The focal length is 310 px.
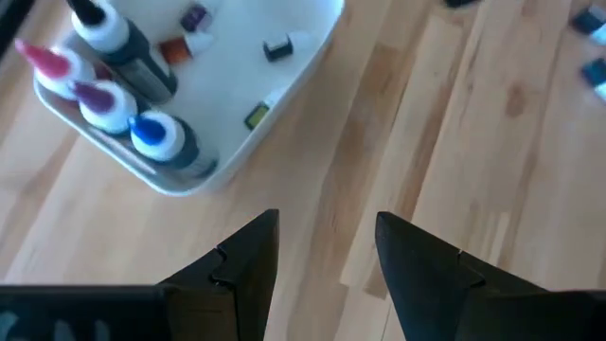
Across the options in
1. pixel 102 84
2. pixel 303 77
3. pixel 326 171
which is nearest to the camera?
pixel 102 84

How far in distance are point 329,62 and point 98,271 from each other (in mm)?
282

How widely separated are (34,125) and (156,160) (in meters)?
0.179

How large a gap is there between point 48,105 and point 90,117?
0.043m

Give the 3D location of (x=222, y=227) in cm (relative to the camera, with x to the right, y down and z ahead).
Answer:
(-7.4, 4.8, 27.3)

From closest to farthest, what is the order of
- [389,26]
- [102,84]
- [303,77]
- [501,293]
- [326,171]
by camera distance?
[501,293] → [102,84] → [303,77] → [326,171] → [389,26]

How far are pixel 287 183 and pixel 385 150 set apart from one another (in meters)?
0.098

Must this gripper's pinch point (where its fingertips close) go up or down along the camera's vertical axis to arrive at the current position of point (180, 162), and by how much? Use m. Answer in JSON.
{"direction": "up", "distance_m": 0.026}

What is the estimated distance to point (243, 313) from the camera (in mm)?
61

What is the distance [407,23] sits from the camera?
310 mm

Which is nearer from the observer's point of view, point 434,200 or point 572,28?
point 434,200

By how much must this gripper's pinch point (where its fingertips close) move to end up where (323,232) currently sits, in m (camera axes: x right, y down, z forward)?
(0.006, 0.034, 0.167)

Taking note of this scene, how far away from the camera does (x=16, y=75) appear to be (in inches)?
11.04

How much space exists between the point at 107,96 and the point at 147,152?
39mm

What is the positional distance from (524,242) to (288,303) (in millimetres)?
225

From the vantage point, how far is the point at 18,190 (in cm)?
26.6

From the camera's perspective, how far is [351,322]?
26.7 centimetres

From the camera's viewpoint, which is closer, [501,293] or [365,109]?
[501,293]

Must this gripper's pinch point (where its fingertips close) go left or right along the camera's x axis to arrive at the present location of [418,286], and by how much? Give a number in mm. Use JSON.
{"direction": "right", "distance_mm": 19}

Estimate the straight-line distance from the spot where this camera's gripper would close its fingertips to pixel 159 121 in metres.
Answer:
0.131

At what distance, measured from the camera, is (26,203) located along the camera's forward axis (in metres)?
0.265

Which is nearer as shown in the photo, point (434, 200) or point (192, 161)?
point (192, 161)

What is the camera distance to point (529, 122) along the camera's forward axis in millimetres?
301

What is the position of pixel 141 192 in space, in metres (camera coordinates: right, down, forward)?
(-0.146, 0.017, 0.273)

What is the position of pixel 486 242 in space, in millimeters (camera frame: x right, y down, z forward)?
(168, 64, 282)

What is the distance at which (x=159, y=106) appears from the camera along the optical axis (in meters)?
0.281

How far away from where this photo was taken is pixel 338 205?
0.281 meters
